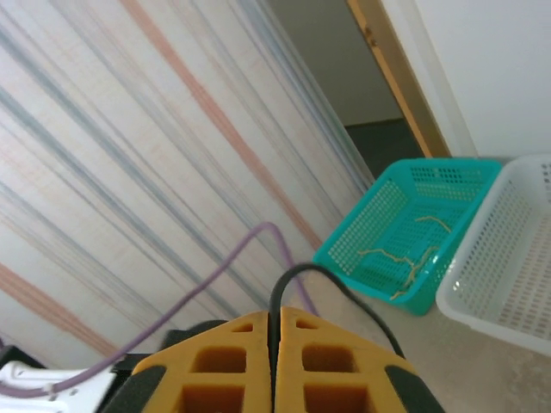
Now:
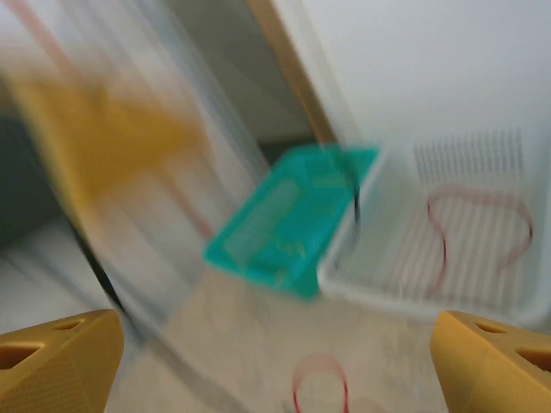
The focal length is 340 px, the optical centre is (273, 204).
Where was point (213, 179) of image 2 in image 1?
[316, 184]
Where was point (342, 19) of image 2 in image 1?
[464, 29]
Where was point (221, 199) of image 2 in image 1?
[323, 202]
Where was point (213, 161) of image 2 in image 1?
[317, 166]
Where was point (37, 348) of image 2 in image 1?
on the gripper
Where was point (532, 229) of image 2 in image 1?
out of view
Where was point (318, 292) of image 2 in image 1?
[430, 311]
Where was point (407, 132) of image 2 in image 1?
[532, 141]
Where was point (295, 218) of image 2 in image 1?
[400, 226]
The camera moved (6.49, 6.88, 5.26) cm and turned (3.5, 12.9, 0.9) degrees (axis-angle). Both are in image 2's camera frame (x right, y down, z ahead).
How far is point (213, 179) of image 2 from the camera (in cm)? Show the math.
Same point in image 1: (316, 184)
Lens distortion: small
With the camera's turn undone = (316, 184) rotated by (-3.5, -12.9, -0.9) degrees = (239, 205)
Shift in x = 239 − 213 = 26 px
Pixels from centre = 239 − 273 = -34 px
Depth = (focal length × move right − pixels from centre × move ahead) ÷ shift = (340 × 6.49 − (-34) × 5.26) ÷ 26 = (2206.6 − (-178.84)) ÷ 26 = 2385.44 ÷ 26 = 91.7 cm
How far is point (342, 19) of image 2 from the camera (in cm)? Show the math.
Same point in image 1: (464, 29)
Lens distortion: small
With the camera's turn undone = (464, 29) rotated by (-3.5, -12.9, -0.9) degrees = (367, 67)
Shift in y = 67 − 19 = 48 px
Pixels from centre = 67 − 204 = -137 px
Depth = (focal length × move down − pixels from centre × move ahead) ÷ shift = (340 × 6.88 − (-137) × 5.26) ÷ 48 = (2339.2 − (-720.62)) ÷ 48 = 3059.82 ÷ 48 = 63.7 cm
